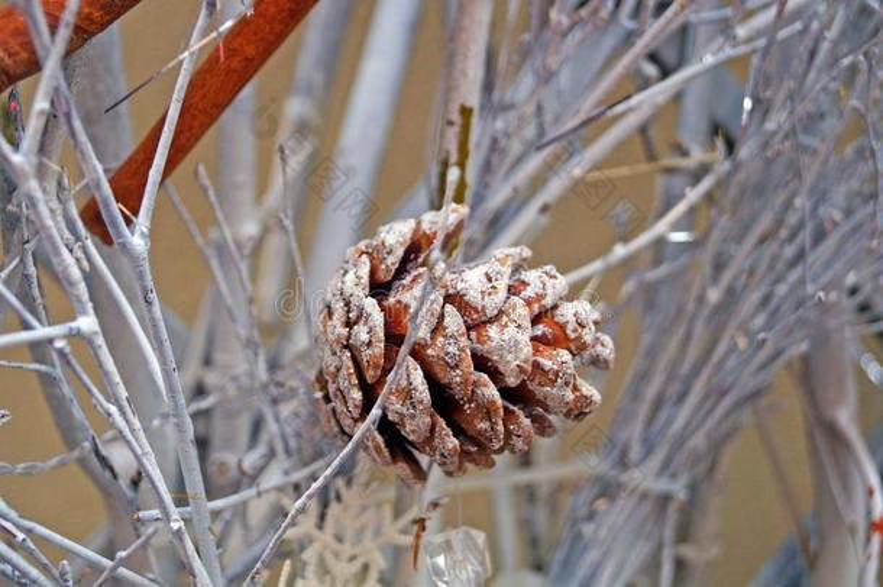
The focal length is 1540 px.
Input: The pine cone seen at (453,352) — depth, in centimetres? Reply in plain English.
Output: The pine cone seen at (453,352) is at a depth of 33.5 centimetres.
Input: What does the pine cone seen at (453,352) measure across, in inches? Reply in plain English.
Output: The real-world width of the pine cone seen at (453,352) is close to 2.4 inches.
